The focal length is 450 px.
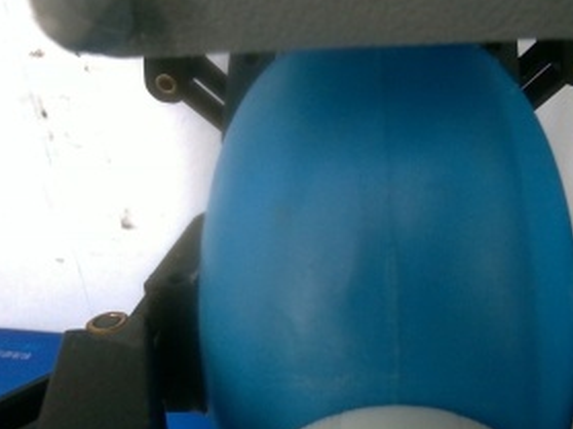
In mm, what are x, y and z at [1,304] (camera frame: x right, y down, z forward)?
(-198, 63, 321)

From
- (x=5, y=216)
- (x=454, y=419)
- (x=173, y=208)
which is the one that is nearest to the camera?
(x=454, y=419)

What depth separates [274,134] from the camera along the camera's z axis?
0.071m

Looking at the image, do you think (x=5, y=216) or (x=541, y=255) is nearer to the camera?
(x=541, y=255)

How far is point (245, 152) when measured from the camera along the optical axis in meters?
0.074

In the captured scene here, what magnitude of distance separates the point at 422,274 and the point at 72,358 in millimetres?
53

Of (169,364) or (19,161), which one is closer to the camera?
(169,364)

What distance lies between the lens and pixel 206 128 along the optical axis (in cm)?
24.6

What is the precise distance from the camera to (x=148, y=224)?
275 mm

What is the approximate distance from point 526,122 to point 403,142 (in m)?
0.021

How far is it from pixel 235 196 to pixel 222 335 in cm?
2.2

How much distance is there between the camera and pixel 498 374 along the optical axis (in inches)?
2.38

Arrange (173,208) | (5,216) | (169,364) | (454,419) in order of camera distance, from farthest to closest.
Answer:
(5,216), (173,208), (169,364), (454,419)

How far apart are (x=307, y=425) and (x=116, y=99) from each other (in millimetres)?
229

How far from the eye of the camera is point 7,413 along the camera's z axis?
0.072 metres

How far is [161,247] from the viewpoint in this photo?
279 millimetres

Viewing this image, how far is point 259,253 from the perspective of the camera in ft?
0.224

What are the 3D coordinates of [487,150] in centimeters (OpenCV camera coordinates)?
(2.9, -0.9, 6.3)

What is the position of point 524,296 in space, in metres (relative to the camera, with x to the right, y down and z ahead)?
(0.034, 0.012, 0.061)

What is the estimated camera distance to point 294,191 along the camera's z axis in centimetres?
6.7

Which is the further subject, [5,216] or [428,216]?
[5,216]

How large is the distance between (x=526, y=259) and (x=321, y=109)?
0.122ft

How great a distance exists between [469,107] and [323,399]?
48 millimetres
